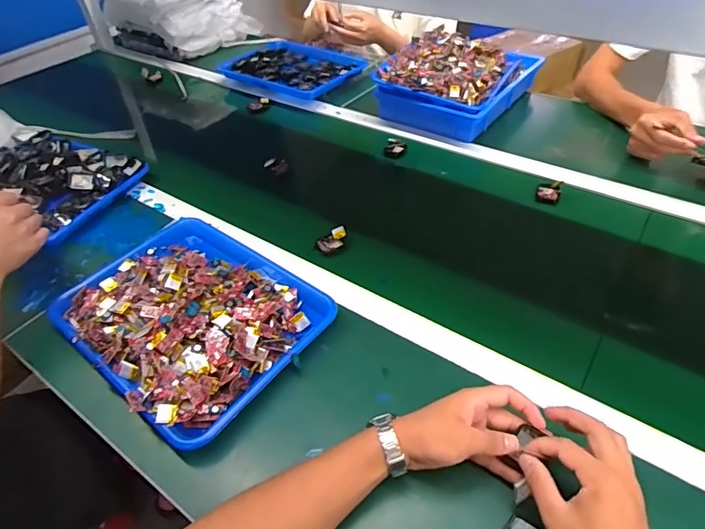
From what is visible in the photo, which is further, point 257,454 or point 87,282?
point 87,282

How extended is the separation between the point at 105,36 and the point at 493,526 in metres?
1.616

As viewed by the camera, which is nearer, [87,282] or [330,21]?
[87,282]

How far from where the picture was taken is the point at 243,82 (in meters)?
1.108

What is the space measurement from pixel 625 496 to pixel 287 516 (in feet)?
0.883

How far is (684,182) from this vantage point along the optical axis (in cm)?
79.7

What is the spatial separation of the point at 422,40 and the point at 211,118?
74.1 centimetres

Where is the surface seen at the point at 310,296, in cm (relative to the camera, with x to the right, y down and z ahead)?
(-5.6, 4.2, 60.1)

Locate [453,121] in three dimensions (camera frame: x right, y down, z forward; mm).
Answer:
(190, -270, 864)

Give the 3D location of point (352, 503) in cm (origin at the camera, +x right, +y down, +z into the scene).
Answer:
(0.0, 21.7, 41.5)

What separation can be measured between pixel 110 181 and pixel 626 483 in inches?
33.05

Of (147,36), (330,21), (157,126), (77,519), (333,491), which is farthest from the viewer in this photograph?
(157,126)

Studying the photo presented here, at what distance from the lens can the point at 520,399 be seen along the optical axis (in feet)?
1.423

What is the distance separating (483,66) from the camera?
97.1 centimetres

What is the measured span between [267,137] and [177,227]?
1072 mm

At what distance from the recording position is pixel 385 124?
981 millimetres

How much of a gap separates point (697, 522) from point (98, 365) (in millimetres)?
639

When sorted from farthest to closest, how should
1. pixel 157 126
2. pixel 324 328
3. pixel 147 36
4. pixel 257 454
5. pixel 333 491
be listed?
pixel 157 126 → pixel 147 36 → pixel 324 328 → pixel 257 454 → pixel 333 491

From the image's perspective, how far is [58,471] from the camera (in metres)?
0.657

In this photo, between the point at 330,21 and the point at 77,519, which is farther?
the point at 330,21

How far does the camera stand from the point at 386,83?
893 mm

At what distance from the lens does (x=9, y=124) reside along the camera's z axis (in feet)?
3.101

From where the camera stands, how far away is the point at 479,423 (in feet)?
1.449
